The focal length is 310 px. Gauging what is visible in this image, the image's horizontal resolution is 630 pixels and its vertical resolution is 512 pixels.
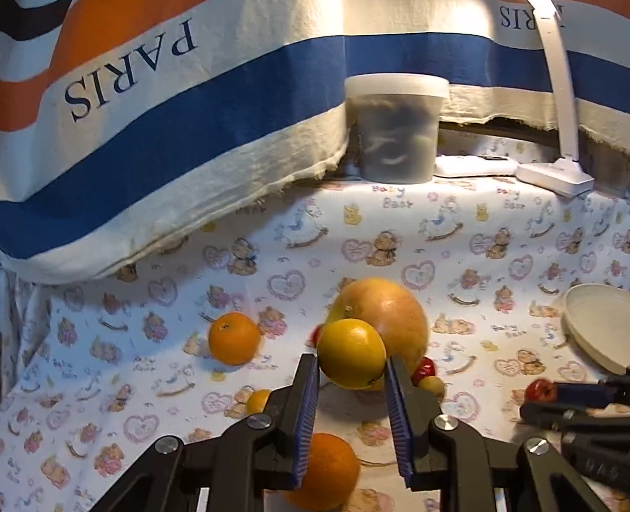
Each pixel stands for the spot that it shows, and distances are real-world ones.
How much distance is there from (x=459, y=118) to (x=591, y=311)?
287 mm

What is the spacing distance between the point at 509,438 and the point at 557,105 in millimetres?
382

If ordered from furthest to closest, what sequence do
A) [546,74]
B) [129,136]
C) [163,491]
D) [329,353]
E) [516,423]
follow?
[546,74], [129,136], [516,423], [329,353], [163,491]

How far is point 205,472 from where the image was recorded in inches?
2.37

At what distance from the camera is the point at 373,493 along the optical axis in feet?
0.484

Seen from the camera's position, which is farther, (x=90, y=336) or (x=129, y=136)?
(x=90, y=336)

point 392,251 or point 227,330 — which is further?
point 392,251

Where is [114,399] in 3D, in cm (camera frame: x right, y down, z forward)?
(-20.3, 13.3, 23.3)

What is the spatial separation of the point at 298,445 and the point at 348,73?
1.061ft

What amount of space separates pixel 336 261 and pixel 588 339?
0.268m

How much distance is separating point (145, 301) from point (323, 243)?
0.657 ft

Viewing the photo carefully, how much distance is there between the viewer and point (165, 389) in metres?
0.248

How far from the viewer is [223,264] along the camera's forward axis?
0.288m

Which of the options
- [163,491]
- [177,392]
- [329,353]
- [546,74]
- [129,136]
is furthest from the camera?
[546,74]

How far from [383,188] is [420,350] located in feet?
0.488

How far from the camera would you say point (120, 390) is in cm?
24.3

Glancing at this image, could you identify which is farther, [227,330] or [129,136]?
[227,330]

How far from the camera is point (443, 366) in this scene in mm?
249

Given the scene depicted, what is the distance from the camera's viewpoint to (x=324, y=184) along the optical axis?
0.939 ft

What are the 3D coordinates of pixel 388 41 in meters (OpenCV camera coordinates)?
(0.075, -0.249, 0.285)

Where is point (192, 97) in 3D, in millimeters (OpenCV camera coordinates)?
(-98, -124, 206)

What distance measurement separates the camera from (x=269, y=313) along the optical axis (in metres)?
0.307

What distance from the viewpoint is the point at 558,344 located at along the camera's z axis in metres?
0.242
